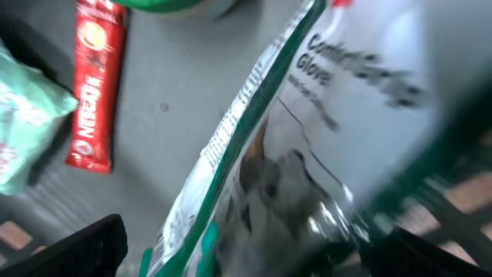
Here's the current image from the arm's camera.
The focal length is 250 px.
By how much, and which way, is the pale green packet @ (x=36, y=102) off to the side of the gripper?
left 0.139 metres

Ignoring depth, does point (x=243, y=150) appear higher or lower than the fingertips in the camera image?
higher

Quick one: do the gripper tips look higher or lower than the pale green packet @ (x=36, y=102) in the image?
lower

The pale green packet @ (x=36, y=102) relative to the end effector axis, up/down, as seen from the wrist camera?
up 0.022 metres

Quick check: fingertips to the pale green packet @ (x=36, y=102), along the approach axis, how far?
0.086 metres

